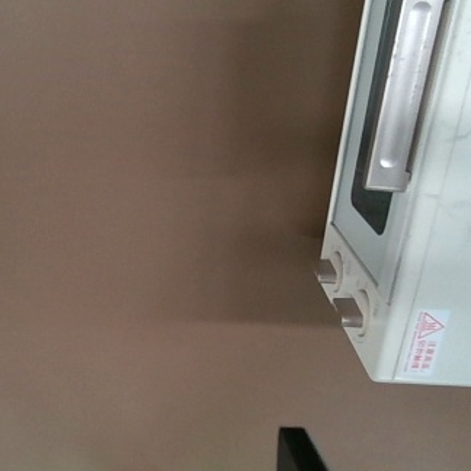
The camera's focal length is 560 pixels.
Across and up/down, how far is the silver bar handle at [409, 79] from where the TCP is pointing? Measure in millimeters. right 162 millimetres, then up 124 millimetres
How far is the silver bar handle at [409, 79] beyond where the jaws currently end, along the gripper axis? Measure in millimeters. 203 millimetres
